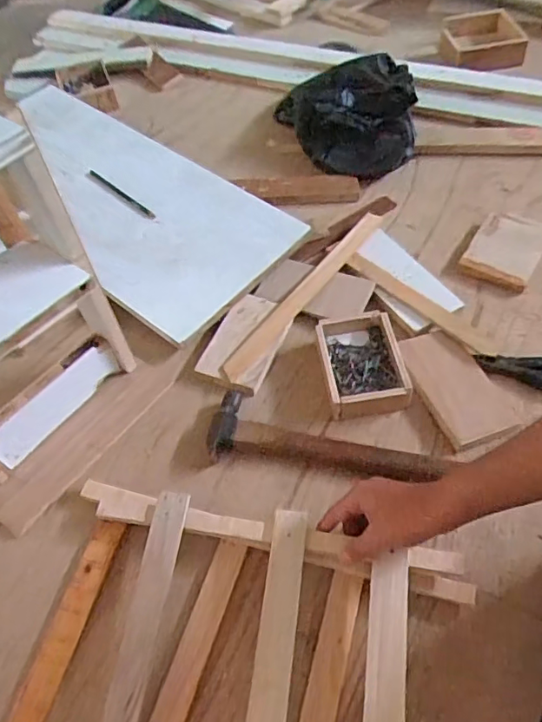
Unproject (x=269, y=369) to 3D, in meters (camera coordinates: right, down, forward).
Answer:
(-0.002, 0.011, 0.741)

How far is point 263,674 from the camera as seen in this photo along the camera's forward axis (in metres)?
0.520

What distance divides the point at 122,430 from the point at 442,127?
2.563ft

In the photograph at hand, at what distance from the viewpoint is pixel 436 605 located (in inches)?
21.53

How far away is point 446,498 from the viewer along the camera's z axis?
486 mm

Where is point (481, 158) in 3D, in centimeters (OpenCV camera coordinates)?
(36.2, -34.8, 95.9)

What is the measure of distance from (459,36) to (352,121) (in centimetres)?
41.3

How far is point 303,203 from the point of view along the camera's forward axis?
0.928 meters

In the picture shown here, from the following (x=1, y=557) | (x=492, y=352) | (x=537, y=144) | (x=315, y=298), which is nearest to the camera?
(x=1, y=557)

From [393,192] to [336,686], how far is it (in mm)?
720

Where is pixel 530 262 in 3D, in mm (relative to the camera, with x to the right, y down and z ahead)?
(373, -142, 803)

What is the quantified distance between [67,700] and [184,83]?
1.190m

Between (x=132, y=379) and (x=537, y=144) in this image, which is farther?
(x=537, y=144)

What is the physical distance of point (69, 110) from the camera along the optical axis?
40.93 inches

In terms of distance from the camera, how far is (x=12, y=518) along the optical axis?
0.651 meters

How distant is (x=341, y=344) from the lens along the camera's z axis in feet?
2.385

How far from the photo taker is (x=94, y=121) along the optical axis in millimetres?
1024

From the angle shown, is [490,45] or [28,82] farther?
[28,82]

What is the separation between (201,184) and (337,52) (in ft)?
1.705

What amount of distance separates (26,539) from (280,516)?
0.995ft

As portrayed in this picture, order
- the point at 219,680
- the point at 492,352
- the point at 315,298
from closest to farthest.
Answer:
the point at 219,680
the point at 492,352
the point at 315,298

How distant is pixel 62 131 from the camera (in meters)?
0.989

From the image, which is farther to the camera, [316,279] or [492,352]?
[316,279]
